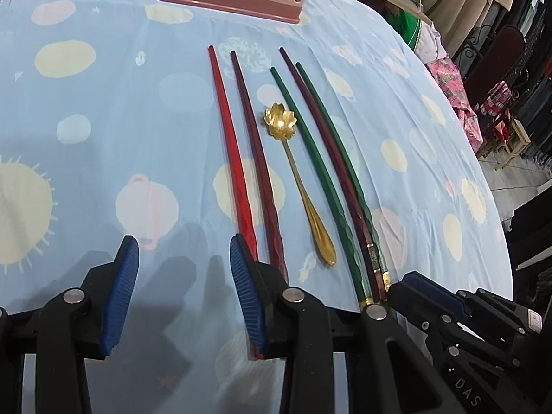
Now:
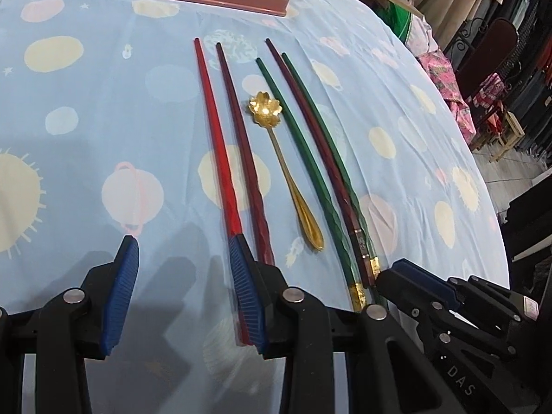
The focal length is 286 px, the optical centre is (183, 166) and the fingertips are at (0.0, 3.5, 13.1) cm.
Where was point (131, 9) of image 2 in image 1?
[144, 14]
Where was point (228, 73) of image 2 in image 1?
[243, 83]
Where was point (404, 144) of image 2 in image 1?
[415, 157]
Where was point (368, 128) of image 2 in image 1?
[380, 140]
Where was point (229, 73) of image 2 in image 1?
[244, 83]
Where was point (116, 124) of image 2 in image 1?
[129, 134]
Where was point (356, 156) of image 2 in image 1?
[369, 169]
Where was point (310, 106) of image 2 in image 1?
[324, 117]
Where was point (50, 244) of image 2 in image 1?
[62, 257]
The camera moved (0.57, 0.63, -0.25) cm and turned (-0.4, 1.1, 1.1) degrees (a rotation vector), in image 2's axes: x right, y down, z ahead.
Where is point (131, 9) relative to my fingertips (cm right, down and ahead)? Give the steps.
Match in image 1: (144, 14)
Lens distortion: too large to triangulate
Estimated depth: about 25.7 cm
Right of the camera: about -5.3 cm
Down from the camera: about -16.1 cm
From the fingertips = (right, down, depth) - fingertips = (-5.3, -16.1, 25.7) - (0.0, 3.5, 13.1) = (-5.3, -19.6, 12.6) cm
Would closing now pinch that exact spot? no
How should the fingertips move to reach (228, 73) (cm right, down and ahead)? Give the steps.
Match in image 1: (243, 83)
Lens distortion: small
With the camera's turn undone = (243, 83) rotated by (0.4, -1.1, -1.1) degrees = (236, 80)
Disparity in x = 236 - 228 = 8 px, too small to triangulate
Estimated depth: about 22.2 cm
Right of the camera: about 3.7 cm
Down from the camera: about -7.6 cm
From the fingertips = (right, down, depth) - fingertips = (3.7, -7.6, 22.2) - (0.0, 3.5, 13.1) = (3.7, -11.1, 9.1) cm
Would closing now pinch that exact spot? no
